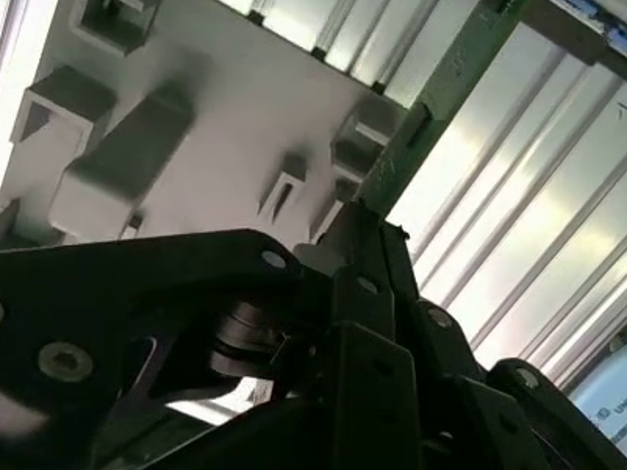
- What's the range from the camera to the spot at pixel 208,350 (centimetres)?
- Around 11.1 cm.
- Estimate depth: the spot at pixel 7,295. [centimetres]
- Around 7.9 cm.
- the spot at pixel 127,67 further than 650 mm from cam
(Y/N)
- N.
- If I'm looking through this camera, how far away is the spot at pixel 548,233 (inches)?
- Around 16.1 in.
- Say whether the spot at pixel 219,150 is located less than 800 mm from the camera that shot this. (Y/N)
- Y.
